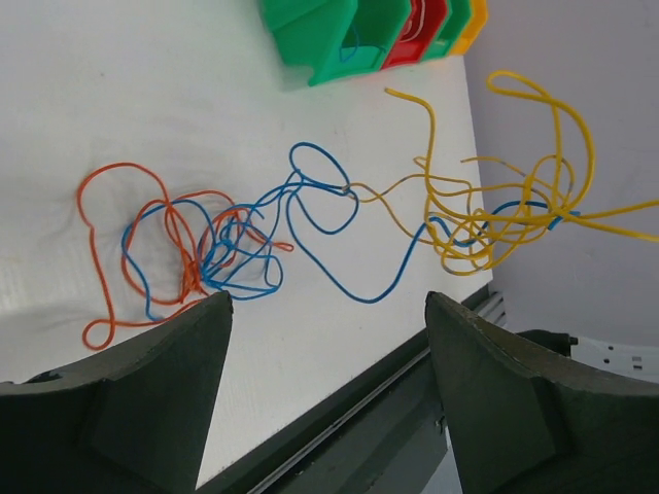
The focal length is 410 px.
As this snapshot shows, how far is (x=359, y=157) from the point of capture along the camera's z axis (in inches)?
16.50

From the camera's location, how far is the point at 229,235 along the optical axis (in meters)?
0.267

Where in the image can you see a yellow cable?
(495, 206)

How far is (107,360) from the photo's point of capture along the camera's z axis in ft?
0.273

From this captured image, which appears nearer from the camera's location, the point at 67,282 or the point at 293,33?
the point at 67,282

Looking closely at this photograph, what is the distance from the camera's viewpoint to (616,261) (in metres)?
0.735

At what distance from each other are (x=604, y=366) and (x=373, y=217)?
328 mm

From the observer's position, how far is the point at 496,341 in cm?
9.4

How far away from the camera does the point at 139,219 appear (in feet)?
0.714

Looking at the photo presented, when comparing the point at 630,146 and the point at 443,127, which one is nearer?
the point at 443,127

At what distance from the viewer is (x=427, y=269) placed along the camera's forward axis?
541 millimetres

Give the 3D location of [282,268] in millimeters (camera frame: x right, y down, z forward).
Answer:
(-38, 11, 309)

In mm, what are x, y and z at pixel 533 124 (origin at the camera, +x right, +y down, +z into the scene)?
(392, -252, 779)

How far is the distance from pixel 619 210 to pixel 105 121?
80.2cm

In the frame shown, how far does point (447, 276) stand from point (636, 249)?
1.292 feet

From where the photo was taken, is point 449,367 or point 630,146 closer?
point 449,367

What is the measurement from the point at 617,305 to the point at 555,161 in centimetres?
29.3

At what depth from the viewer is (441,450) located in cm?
51.2
